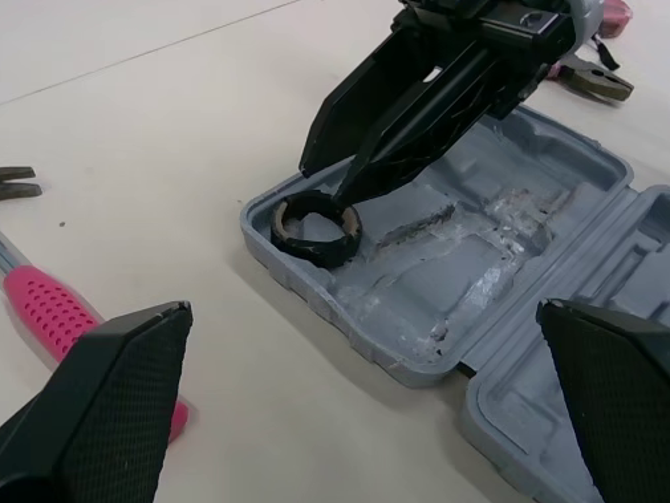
[request] Range to the surface at (x=476, y=340)? Use a full sentence.
[reply] In camera coordinates, the surface at (x=476, y=340) has a depth of 21.4cm.
[request] Range to the surface at (x=666, y=426)? Use a full sentence.
[reply] In camera coordinates, the surface at (x=666, y=426) has a depth of 6.6cm.
[request] Range to the surface at (x=105, y=274)? Use a full sentence.
[reply] In camera coordinates, the surface at (x=105, y=274) has a depth of 24.7cm.
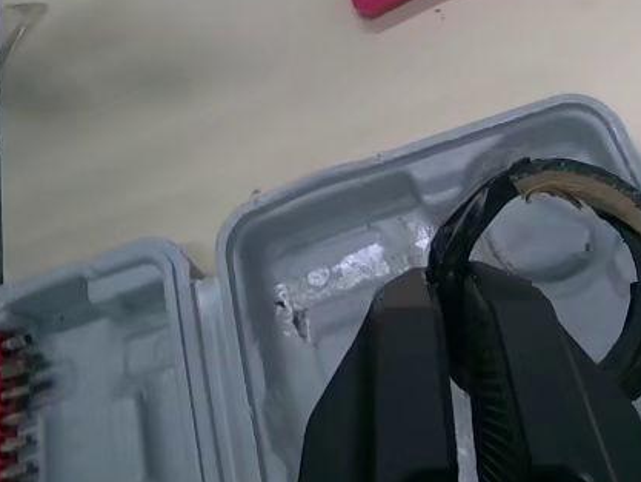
[request] Range to the surface at (x=83, y=290)? Use a full sentence.
[reply] In camera coordinates, the surface at (x=83, y=290) has a depth of 20.0cm.
[request] Range to the surface at (x=392, y=50)? Use a full sentence.
[reply] In camera coordinates, the surface at (x=392, y=50) has a depth of 23.0cm.
[request] Range to the surface at (x=66, y=373)? Use a full sentence.
[reply] In camera coordinates, the surface at (x=66, y=373) has a depth of 20.2cm.
